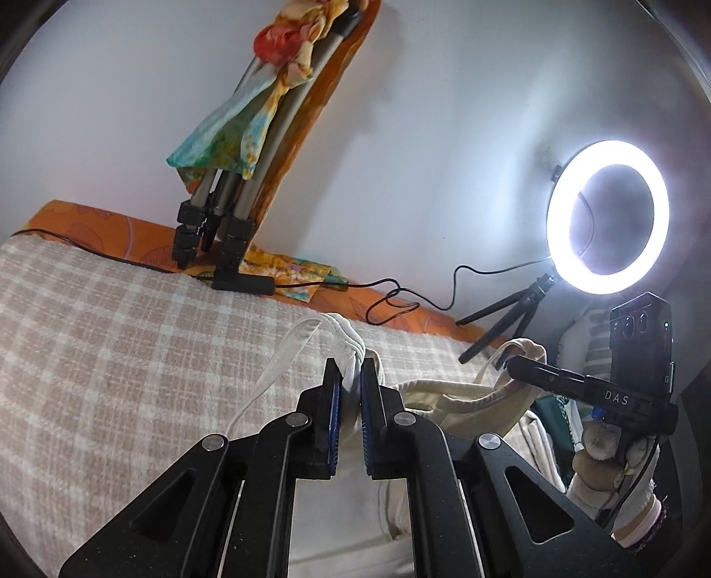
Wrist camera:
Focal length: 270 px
[INFO] farther from camera (the surface at (372, 347) vs the surface at (259, 83)): surface at (372, 347)
[INFO] farther from camera (the surface at (327, 93) vs the surface at (172, 210)): surface at (172, 210)
[INFO] farther from camera (the surface at (373, 215) vs the surface at (328, 171)): surface at (373, 215)
[INFO] estimated depth of the surface at (479, 75) (centimetres): 21
[INFO] real distance the surface at (328, 171) to the surface at (373, 215) (centimetres): 8
[INFO] line length the surface at (327, 93) to the surface at (259, 83) (centimetres): 7
[INFO] point-to-point distance the surface at (479, 75)–the surface at (372, 347) (centimetres): 36
